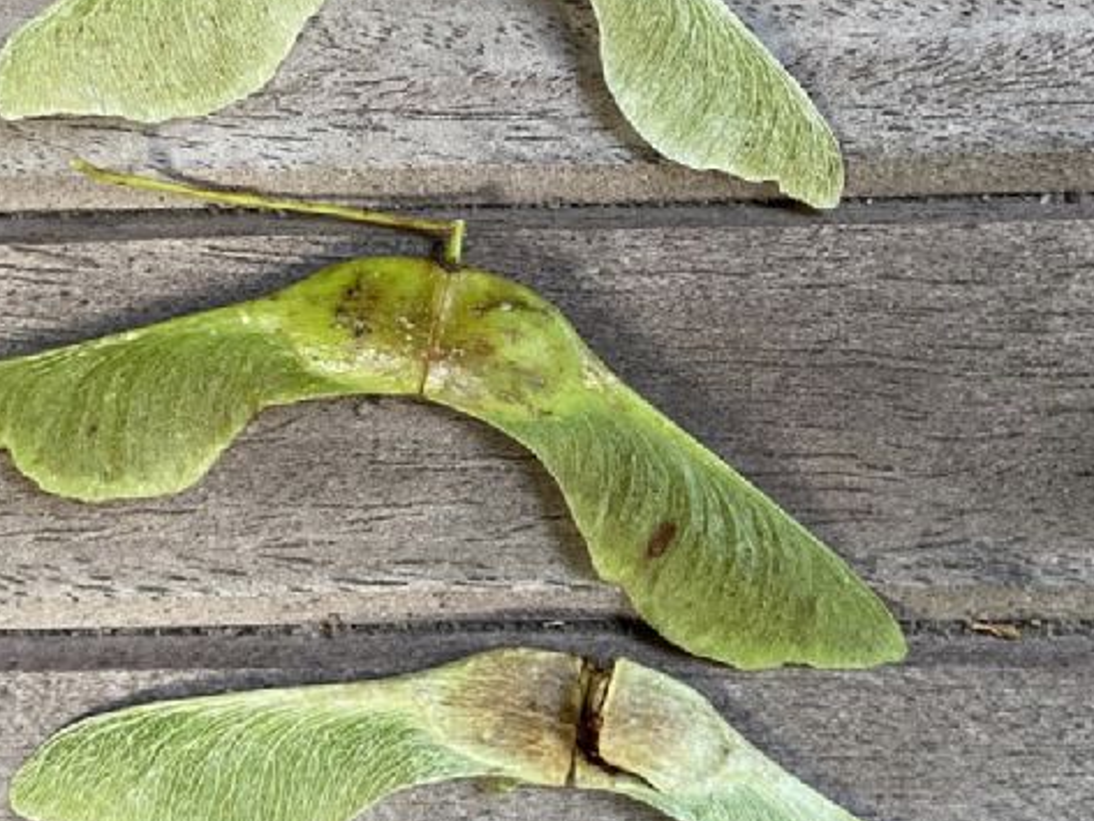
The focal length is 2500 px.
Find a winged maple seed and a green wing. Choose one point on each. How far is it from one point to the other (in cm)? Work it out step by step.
Winged maple seed: pixel (595, 734), depth ~ 19.7 cm
Green wing: pixel (290, 764), depth ~ 20.0 cm
Offset in the image plane ~ 2.5 cm
Depth offset = 20.0 - 19.7 = 0.3 cm
Straight-line distance = sqrt(offset in the image plane**2 + depth offset**2) = sqrt(2.5**2 + 0.3**2) = 2.5 cm
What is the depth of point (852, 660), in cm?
20.0
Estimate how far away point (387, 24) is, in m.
0.210
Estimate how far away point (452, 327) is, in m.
0.201
